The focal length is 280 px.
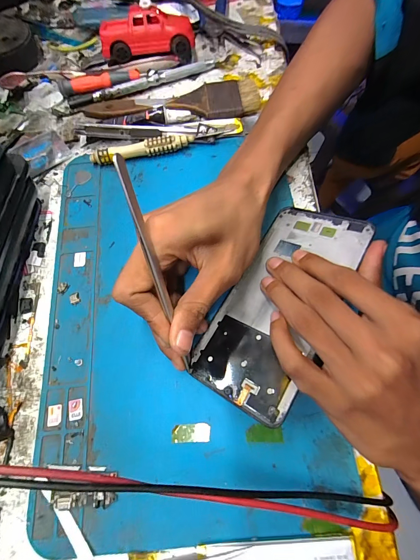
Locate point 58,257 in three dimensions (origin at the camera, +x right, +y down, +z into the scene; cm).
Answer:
(-12.3, -1.8, 23.1)

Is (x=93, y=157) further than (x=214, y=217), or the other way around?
(x=93, y=157)

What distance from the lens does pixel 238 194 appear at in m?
0.182

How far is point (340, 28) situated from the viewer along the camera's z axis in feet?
0.750

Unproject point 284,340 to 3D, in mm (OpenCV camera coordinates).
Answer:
(43, 35, 163)

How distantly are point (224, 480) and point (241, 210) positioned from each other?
0.539 feet

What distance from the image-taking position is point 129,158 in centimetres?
25.9

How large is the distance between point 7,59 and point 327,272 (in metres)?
0.388

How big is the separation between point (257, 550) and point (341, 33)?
0.362 meters

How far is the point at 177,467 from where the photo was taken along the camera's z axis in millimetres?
173

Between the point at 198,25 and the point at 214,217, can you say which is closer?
the point at 214,217

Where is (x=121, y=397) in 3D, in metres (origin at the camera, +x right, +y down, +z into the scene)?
(-0.060, 0.079, 0.190)

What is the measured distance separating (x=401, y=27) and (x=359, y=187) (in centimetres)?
111.5

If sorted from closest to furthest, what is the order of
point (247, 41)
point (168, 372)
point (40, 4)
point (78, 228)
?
point (168, 372) → point (78, 228) → point (247, 41) → point (40, 4)

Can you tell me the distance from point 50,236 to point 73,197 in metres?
0.041

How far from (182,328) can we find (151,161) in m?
0.175

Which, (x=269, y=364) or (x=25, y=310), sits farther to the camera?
(x=25, y=310)

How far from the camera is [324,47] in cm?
22.5

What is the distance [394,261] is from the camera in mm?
325

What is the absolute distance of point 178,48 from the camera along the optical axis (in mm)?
291

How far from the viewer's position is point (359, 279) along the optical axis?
0.533ft

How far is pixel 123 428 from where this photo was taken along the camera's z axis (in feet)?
0.604

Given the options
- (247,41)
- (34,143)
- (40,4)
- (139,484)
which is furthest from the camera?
(40,4)
